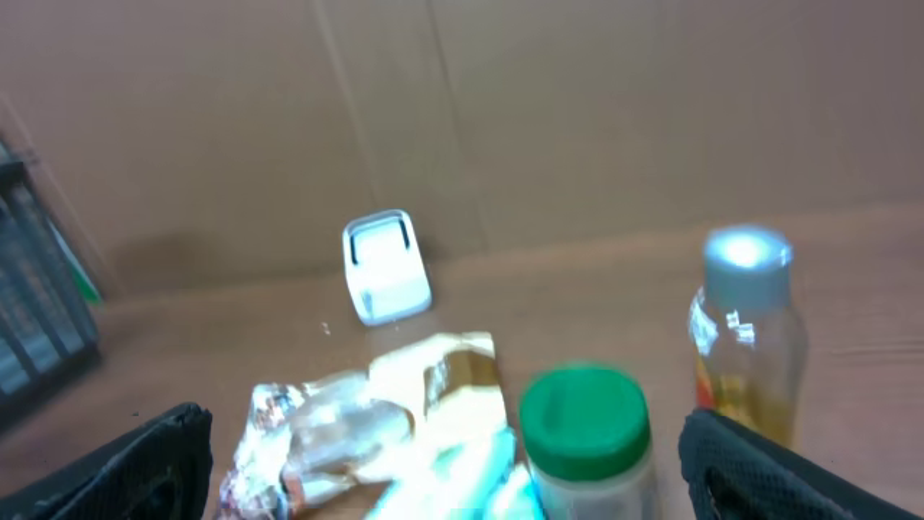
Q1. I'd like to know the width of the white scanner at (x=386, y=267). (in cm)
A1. 9.2 centimetres

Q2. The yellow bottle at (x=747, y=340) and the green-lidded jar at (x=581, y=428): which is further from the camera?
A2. the green-lidded jar

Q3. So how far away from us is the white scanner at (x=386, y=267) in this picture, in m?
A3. 0.543 metres

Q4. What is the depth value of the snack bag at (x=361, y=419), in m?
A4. 0.357 metres

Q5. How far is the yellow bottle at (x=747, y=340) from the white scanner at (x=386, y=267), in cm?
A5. 40.5 centimetres

